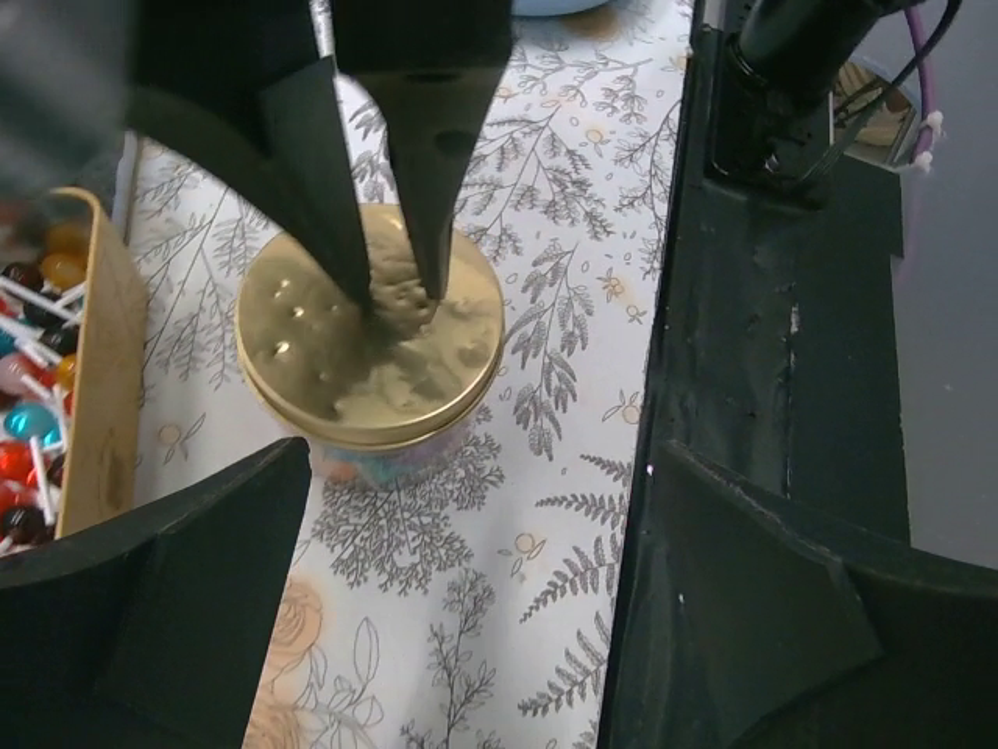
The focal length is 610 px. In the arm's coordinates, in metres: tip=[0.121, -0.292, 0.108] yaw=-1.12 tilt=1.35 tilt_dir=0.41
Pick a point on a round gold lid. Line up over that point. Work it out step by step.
Round gold lid: at (379, 381)
Spot straight below the gripper: (444, 537)
Offset right in the picture ≈ -0.027 m
Offset up in the picture ≈ 0.027 m
Picture right, in the arm's axes = (cos(yaw), sin(yaw)) = (cos(-1.12), sin(-1.12)) = (0.436, -0.900)
Picture up, in the arm's axes = (-sin(yaw), cos(yaw)) = (0.900, 0.436)
Move = offset right × picture right + offset up × picture up = -0.027 × (0.436, -0.900) + 0.027 × (0.900, 0.436) = (0.013, 0.036) m
Goal = tip + move = (0.121, -0.292) + (0.013, 0.036) = (0.134, -0.256) m
Distance to move = √(0.013² + 0.036²) = 0.038 m
Lined up before moving (within 0.02 m)? 0.038 ≥ 0.02, so no
